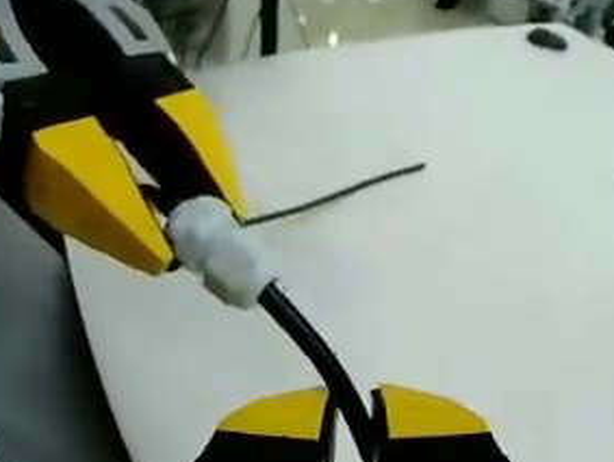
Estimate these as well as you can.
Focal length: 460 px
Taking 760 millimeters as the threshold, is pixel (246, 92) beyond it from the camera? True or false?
False
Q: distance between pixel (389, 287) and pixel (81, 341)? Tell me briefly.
Taking depth into account, pixel (389, 287) and pixel (81, 341) are 25.2 centimeters apart.
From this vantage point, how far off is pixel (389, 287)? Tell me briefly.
Relative to the camera, pixel (389, 287) sits at a depth of 36.7 centimeters.
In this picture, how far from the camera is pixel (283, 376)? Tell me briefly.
The distance from the camera to pixel (283, 376) is 30.5 centimeters.
